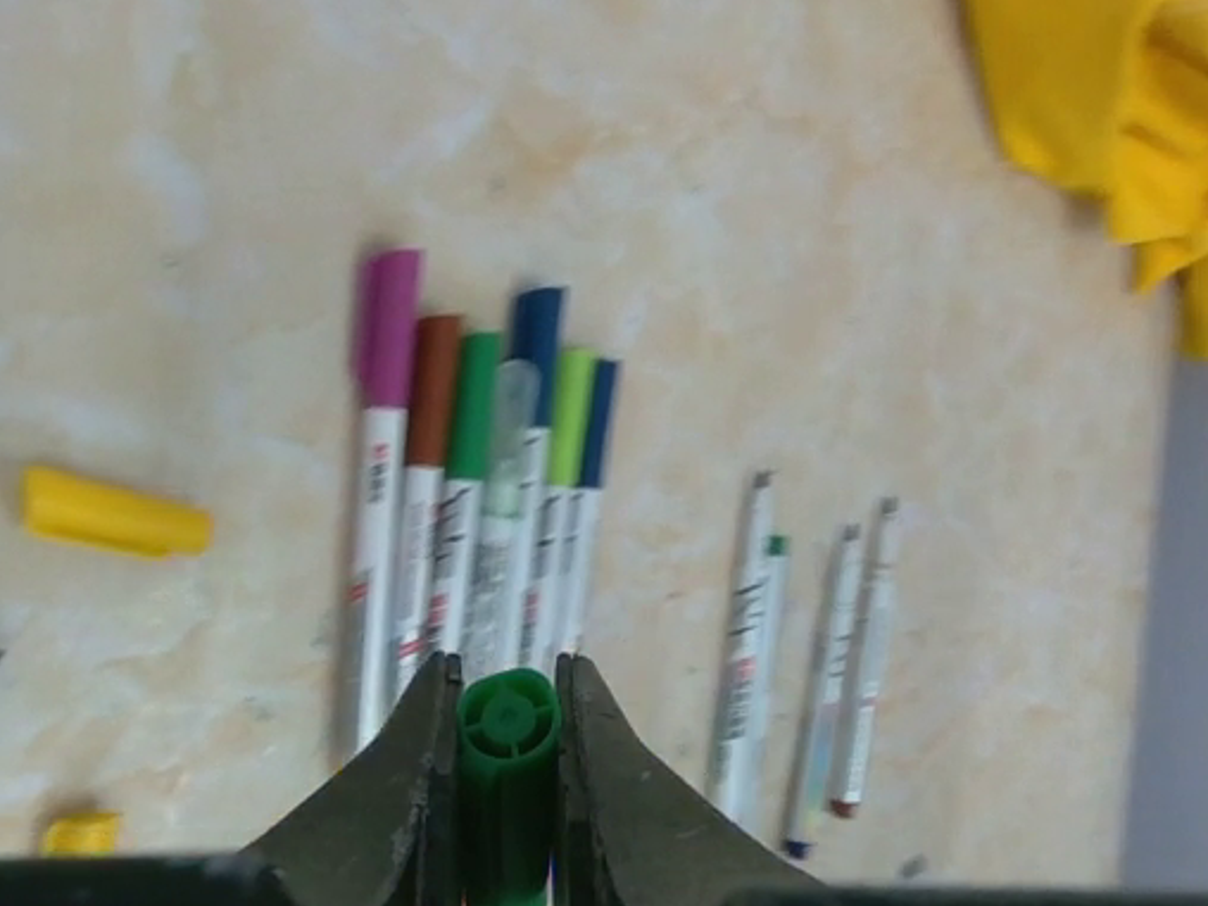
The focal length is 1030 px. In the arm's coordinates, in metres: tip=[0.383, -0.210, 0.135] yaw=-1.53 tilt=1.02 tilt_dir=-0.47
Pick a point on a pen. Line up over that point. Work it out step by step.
Pen: pixel (433, 374)
Spot straight below the gripper: (190, 616)
Error right in the picture ≈ 0.062 m
Error up in the picture ≈ 0.063 m
Picture right, in the arm's axes = (cos(yaw), sin(yaw)) = (cos(-1.53), sin(-1.53)) = (0.041, -0.999)
Picture up, in the arm's axes = (-sin(yaw), cos(yaw)) = (0.999, 0.041)
Move = error right × picture right + error up × picture up = 0.062 × (0.041, -0.999) + 0.063 × (0.999, 0.041) = (0.065, -0.059) m
Target = tip + move = (0.383, -0.210) + (0.065, -0.059) = (0.448, -0.269) m
Distance to move = √(0.065² + (-0.059)²) = 0.088 m
Already lined up (within 0.02 m)? 0.088 ≥ 0.02, so no
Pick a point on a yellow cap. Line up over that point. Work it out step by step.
Yellow cap: pixel (91, 512)
Spot straight below the gripper: (190, 616)
Error right in the picture ≈ -0.026 m
Error up in the picture ≈ 0.025 m
Picture right, in the arm's axes = (cos(yaw), sin(yaw)) = (cos(-1.53), sin(-1.53)) = (0.041, -0.999)
Picture up, in the arm's axes = (-sin(yaw), cos(yaw)) = (0.999, 0.041)
Move = error right × picture right + error up × picture up = -0.026 × (0.041, -0.999) + 0.025 × (0.999, 0.041) = (0.024, 0.027) m
Target = tip + move = (0.383, -0.210) + (0.024, 0.027) = (0.407, -0.183) m
Distance to move = √(0.024² + 0.027²) = 0.036 m
Already lined up (within 0.02 m)? 0.036 ≥ 0.02, so no
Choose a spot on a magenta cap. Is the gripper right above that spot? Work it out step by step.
Magenta cap: pixel (393, 267)
Spot straight below the gripper: (190, 616)
Error right in the picture ≈ 0.048 m
Error up in the picture ≈ 0.088 m
Picture right, in the arm's axes = (cos(yaw), sin(yaw)) = (cos(-1.53), sin(-1.53)) = (0.041, -0.999)
Picture up, in the arm's axes = (-sin(yaw), cos(yaw)) = (0.999, 0.041)
Move = error right × picture right + error up × picture up = 0.048 × (0.041, -0.999) + 0.088 × (0.999, 0.041) = (0.090, -0.044) m
Target = tip + move = (0.383, -0.210) + (0.090, -0.044) = (0.473, -0.254) m
Distance to move = √(0.090² + (-0.044)²) = 0.100 m
Lined up (within 0.02 m)? 0.100 ≥ 0.02, so no
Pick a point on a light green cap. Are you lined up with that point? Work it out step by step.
Light green cap: pixel (574, 362)
Spot straight below the gripper: (190, 616)
Error right in the picture ≈ 0.112 m
Error up in the picture ≈ 0.070 m
Picture right, in the arm's axes = (cos(yaw), sin(yaw)) = (cos(-1.53), sin(-1.53)) = (0.041, -0.999)
Picture up, in the arm's axes = (-sin(yaw), cos(yaw)) = (0.999, 0.041)
Move = error right × picture right + error up × picture up = 0.112 × (0.041, -0.999) + 0.070 × (0.999, 0.041) = (0.075, -0.109) m
Target = tip + move = (0.383, -0.210) + (0.075, -0.109) = (0.458, -0.319) m
Distance to move = √(0.075² + (-0.109)²) = 0.132 m
Lined up (within 0.02 m)? 0.132 ≥ 0.02, so no
